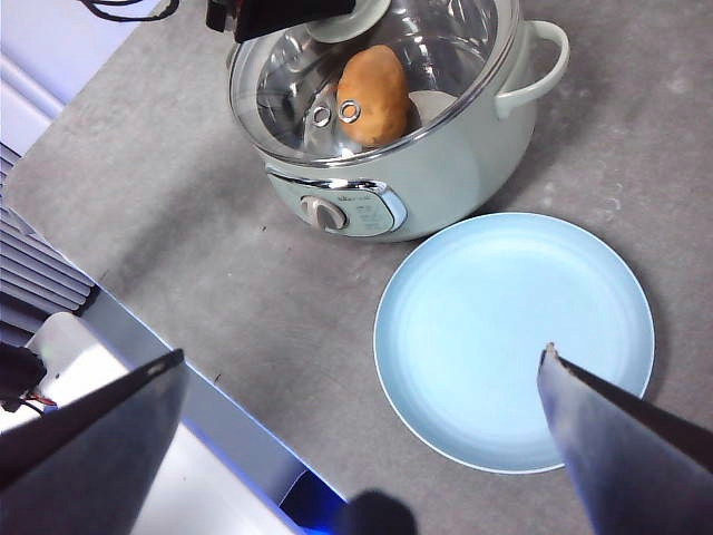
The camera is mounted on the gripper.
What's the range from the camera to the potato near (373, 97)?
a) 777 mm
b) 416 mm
b)

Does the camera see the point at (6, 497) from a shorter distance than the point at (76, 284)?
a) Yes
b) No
a)

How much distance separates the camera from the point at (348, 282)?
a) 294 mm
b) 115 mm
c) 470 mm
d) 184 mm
c)

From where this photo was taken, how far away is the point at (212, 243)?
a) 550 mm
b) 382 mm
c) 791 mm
a)

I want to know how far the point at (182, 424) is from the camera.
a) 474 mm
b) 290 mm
a)

